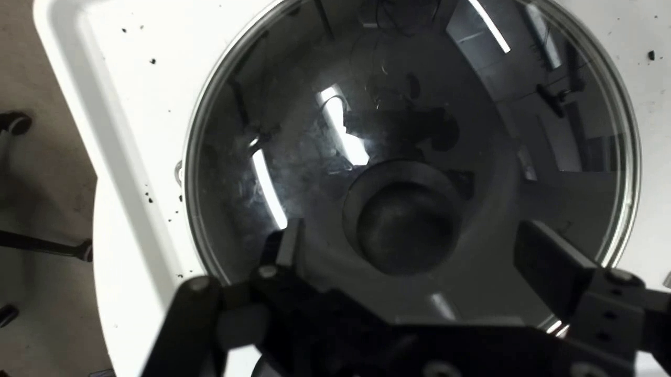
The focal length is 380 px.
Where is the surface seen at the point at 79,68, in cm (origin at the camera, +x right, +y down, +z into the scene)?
(-21.7, -10.3, 32.6)

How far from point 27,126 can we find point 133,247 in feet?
3.818

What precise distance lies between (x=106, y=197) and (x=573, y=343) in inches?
15.53

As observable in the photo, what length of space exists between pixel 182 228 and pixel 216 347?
30.6 cm

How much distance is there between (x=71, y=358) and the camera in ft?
4.876

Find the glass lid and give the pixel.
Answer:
(398, 131)

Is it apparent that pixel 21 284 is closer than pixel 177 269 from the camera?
No

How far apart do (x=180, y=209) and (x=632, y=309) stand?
352 millimetres

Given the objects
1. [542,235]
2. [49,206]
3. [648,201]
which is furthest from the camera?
[49,206]

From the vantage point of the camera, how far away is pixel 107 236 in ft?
1.273

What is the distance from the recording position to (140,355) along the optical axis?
0.420 metres

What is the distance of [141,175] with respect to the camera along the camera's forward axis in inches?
14.32

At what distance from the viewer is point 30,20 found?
1.107 metres

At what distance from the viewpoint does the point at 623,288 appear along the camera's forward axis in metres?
0.110

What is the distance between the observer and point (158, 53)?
325mm

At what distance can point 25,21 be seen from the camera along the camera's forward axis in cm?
111.1

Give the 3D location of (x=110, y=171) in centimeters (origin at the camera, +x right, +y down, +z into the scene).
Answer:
(-20.3, -1.7, 34.6)

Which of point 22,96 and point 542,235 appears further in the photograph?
point 22,96
